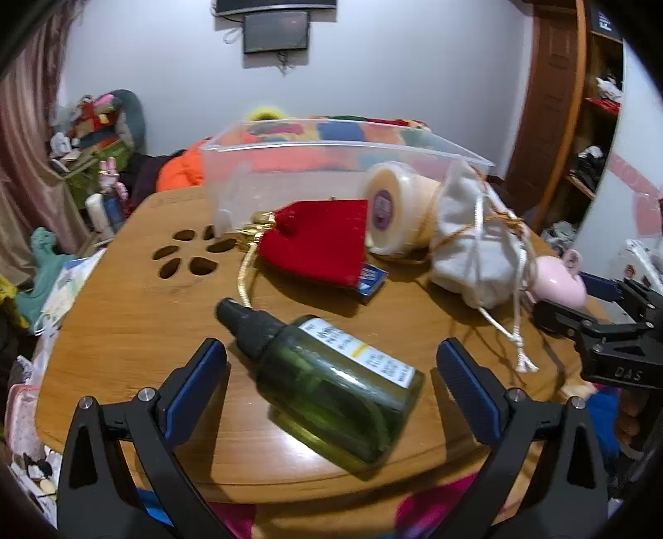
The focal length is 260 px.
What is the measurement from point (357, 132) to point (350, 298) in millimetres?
262

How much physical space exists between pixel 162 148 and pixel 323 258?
1876mm

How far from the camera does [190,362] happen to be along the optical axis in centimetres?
8.3

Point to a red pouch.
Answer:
(319, 245)

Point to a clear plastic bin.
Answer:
(290,166)

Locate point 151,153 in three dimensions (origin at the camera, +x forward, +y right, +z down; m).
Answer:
(1.338, -1.287, -0.812)

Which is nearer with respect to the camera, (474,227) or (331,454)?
(331,454)

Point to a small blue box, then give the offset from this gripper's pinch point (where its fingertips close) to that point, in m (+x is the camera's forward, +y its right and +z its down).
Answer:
[373, 282], offset (0.024, 0.026, -0.026)

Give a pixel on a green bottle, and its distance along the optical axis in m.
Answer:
[332, 390], 0.076 m

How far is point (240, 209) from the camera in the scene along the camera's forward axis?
7.59 inches

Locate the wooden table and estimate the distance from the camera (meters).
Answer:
(145, 332), 0.120 meters

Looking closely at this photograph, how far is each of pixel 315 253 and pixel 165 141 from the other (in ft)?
6.07

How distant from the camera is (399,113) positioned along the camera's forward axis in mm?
1551

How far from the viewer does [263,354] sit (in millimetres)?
88

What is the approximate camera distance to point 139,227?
214mm

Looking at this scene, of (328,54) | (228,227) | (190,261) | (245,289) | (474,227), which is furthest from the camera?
(328,54)

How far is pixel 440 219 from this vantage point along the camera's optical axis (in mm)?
139

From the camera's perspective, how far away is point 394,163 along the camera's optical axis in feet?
0.52

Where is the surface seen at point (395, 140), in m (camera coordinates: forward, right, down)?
(0.325, 0.092, -0.183)

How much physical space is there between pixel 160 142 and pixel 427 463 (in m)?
1.99

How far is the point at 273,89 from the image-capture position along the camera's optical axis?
129.8 centimetres

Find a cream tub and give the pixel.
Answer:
(394,207)

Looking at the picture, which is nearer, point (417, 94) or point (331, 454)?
point (331, 454)
